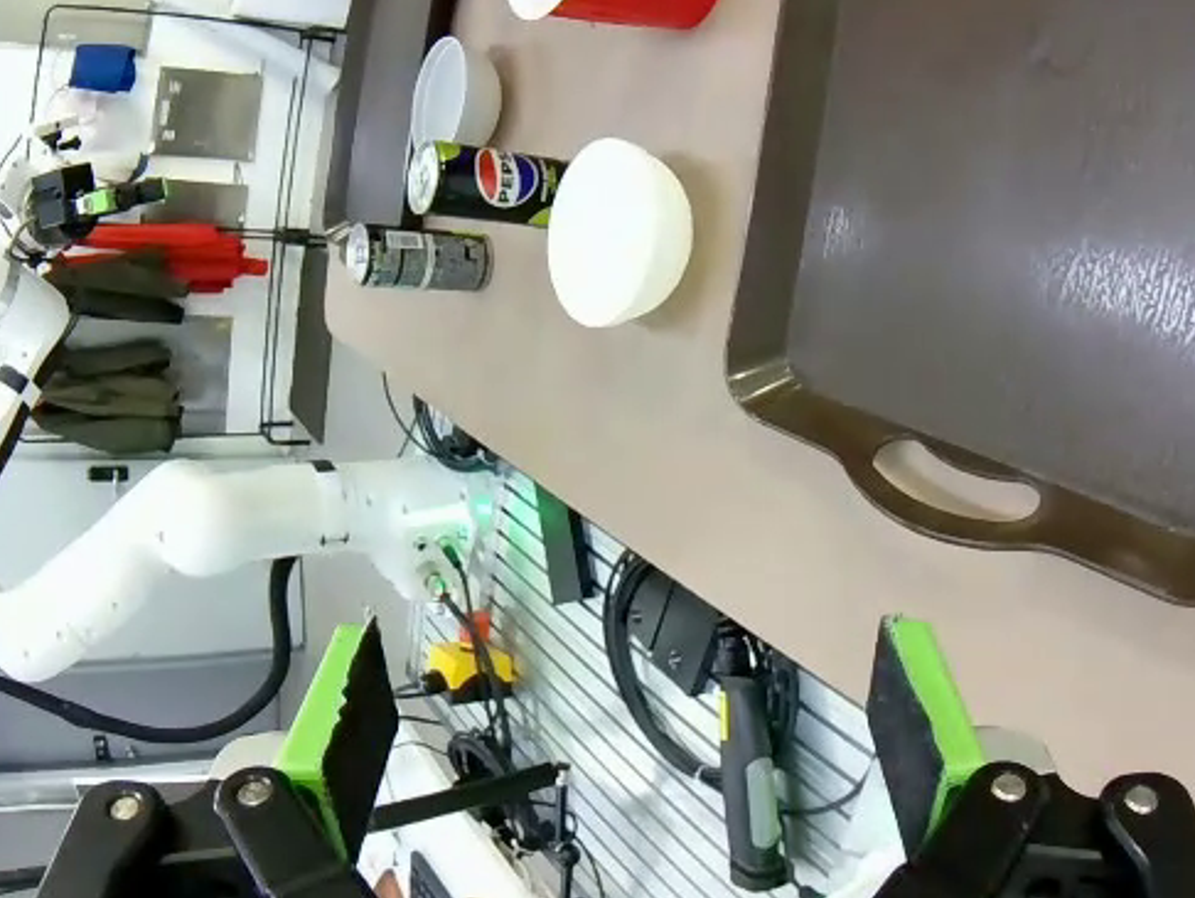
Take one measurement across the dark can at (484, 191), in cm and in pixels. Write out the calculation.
Real size ≈ 4.7 cm
Opposite edges: (482, 217), (489, 149)
Size in pixels = √((489 - 482)² + (217 - 149)²) = 68 px
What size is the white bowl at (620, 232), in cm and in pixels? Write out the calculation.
Real size ≈ 10.6 cm
Opposite edges: (620, 141), (620, 323)
Size in pixels = 323 - 141 = 182 px
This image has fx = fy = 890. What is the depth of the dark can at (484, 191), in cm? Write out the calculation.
Depth = focal length · real size / size in pixels = 890 · 4.7 / 68 = 61.5 cm
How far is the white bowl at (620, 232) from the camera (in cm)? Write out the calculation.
Depth = focal length · real size / size in pixels = 890 · 10.6 / 182 = 51.8 cm
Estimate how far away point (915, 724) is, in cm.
11.2
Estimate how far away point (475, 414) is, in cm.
77.0
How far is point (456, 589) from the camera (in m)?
1.044
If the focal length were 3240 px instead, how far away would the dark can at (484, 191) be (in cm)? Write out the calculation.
Depth = focal length · real size / size in pixels = 3240 · 4.7 / 68 = 223.9 cm
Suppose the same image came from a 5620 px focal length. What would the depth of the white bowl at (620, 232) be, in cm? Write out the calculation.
Depth = focal length · real size / size in pixels = 5620 · 10.6 / 182 = 327.3 cm
